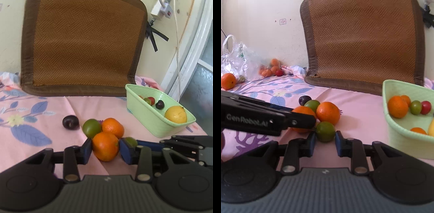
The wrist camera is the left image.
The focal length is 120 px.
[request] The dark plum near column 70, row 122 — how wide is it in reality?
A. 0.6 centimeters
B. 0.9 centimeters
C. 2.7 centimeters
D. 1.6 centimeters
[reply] C
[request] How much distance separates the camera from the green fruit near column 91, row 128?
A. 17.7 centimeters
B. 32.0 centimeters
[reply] A
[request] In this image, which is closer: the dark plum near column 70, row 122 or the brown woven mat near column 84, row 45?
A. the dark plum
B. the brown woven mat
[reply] A
